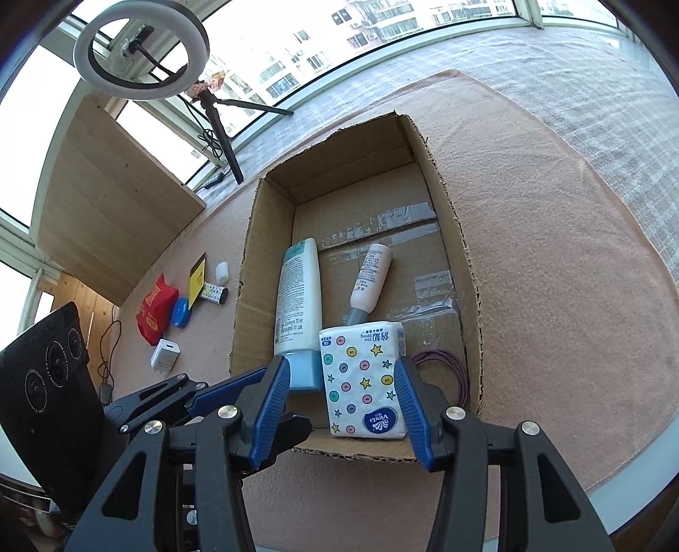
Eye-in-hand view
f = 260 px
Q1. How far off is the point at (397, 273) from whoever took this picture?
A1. 0.211 m

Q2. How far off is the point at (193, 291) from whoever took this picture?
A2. 0.359 m

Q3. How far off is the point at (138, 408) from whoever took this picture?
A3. 0.120 m

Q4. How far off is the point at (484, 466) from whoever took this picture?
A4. 0.050 m

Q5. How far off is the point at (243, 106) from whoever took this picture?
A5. 0.379 m

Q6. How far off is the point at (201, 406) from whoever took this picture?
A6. 0.128 m

